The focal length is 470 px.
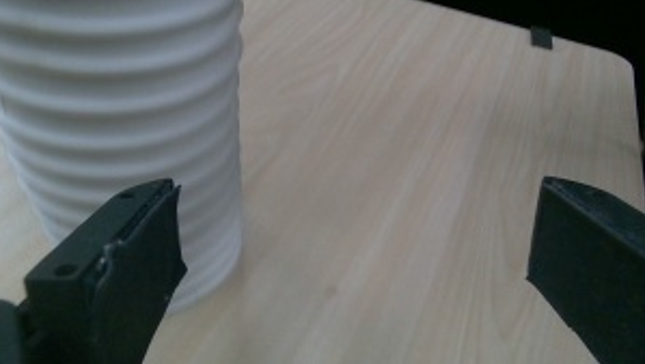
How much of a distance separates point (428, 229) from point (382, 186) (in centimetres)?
4.0

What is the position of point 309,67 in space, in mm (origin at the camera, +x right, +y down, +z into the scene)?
(-11, -95, 386)

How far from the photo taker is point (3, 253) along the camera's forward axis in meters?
0.219

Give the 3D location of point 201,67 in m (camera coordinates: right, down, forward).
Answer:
(-0.038, -0.036, 0.143)

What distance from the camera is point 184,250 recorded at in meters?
0.185

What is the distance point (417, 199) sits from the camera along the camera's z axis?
11.14 inches

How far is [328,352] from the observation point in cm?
20.3

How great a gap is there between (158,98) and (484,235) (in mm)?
200

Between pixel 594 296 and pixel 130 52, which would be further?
pixel 130 52

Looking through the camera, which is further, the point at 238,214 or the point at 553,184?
the point at 238,214

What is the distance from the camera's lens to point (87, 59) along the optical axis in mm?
121

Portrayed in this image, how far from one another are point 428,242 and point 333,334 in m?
0.080

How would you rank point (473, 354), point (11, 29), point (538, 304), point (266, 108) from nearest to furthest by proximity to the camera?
point (11, 29) → point (473, 354) → point (538, 304) → point (266, 108)

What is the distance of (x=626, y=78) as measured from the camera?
0.453 meters

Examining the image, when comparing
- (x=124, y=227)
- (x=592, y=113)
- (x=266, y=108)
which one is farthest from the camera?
(x=592, y=113)

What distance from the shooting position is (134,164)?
14.6cm

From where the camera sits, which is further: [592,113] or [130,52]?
[592,113]

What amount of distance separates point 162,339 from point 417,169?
0.602 ft

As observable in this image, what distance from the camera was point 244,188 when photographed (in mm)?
270

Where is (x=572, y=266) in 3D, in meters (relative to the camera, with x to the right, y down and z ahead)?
(0.044, 0.015, 0.083)

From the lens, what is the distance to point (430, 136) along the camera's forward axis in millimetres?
333

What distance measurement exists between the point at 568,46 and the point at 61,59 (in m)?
0.507

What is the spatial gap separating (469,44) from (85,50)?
41.2cm
